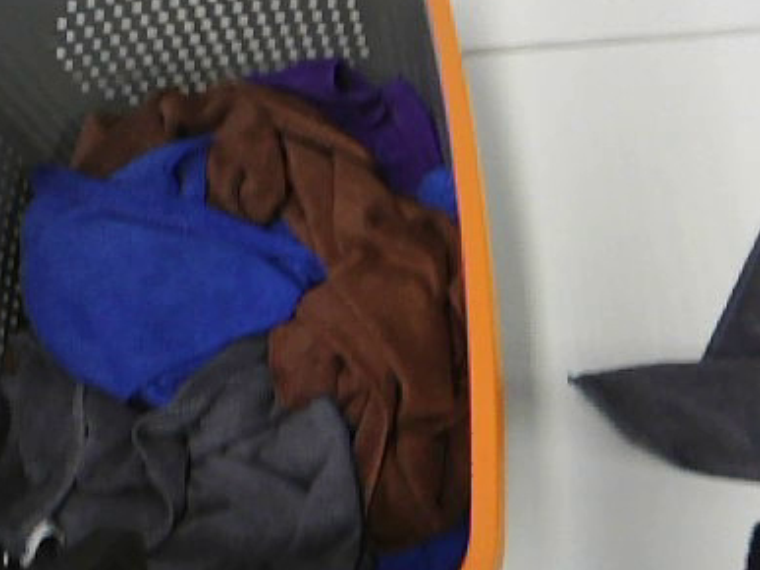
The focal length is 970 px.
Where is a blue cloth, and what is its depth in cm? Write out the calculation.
Location: (146, 280)
Opposite edges: (97, 179), (216, 352)
Size in pixels = sqrt((216 - 97)^2 + (352 - 179)^2) = 210 px
Real size: about 11.6 cm
Depth = focal length * real size / size in pixels = 970 * 11.6 / 210 = 53.6 cm
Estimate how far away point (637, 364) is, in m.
0.532
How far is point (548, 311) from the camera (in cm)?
54.9
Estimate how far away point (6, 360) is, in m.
0.513
